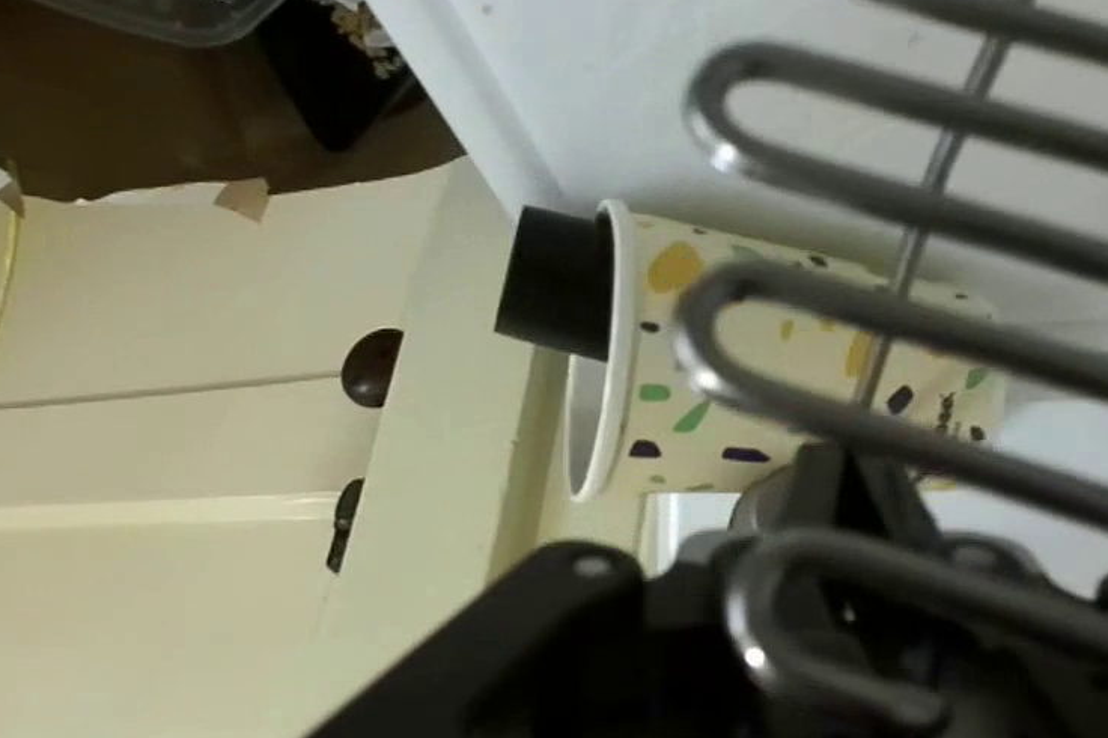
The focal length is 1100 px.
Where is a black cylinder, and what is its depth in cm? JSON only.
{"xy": [554, 298], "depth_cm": 29.6}
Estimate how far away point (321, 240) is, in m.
0.88
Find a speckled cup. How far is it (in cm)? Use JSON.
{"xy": [655, 442], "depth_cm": 27.7}
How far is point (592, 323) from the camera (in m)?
0.29
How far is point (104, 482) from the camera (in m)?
0.84
